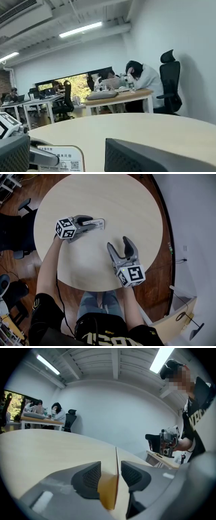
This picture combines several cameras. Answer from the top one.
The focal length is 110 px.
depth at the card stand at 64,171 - 20 centimetres
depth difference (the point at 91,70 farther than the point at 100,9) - 129 centimetres
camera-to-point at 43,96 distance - 252 centimetres
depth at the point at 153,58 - 258 centimetres
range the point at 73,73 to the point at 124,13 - 269 centimetres
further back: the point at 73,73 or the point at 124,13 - the point at 73,73
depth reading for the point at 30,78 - 397 centimetres
